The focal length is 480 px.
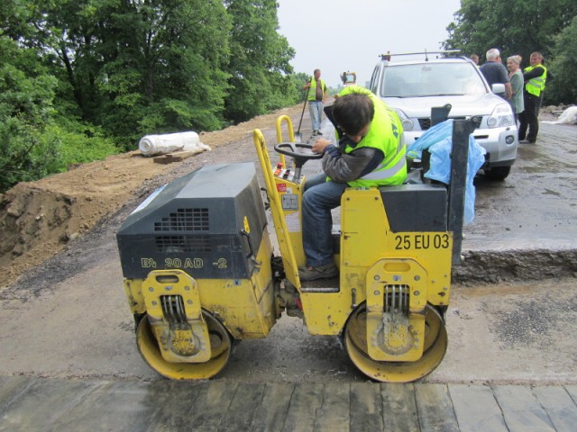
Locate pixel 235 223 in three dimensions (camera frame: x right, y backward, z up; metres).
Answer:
(-0.32, -2.88, -0.05)

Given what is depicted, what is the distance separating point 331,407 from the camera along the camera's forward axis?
291 cm

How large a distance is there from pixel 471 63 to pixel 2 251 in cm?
867

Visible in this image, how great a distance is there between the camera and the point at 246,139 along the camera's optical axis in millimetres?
13445

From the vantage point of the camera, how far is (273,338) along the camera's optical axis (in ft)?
12.8

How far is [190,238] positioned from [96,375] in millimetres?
1603

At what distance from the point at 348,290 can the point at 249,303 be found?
63 centimetres

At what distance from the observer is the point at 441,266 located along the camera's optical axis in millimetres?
2908

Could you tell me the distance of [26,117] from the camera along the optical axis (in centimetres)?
1171

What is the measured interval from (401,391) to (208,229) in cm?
157

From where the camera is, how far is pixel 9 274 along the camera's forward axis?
6.92 metres

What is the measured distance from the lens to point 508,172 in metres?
6.85

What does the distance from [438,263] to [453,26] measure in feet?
155

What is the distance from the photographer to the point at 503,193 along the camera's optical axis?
6410 mm

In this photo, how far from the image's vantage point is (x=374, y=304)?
2986 mm

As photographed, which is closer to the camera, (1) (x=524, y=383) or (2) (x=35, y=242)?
(1) (x=524, y=383)

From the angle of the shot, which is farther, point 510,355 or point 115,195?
point 115,195

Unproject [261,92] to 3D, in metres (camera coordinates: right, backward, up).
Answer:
(-1.85, -32.41, 8.36)

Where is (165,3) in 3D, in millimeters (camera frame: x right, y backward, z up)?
(-5787, -22609, 10027)

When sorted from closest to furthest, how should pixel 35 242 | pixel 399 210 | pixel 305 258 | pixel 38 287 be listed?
pixel 399 210 < pixel 305 258 < pixel 38 287 < pixel 35 242

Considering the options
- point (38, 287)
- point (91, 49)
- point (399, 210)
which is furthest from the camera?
point (91, 49)

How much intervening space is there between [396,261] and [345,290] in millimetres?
376

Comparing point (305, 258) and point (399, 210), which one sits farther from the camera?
point (305, 258)
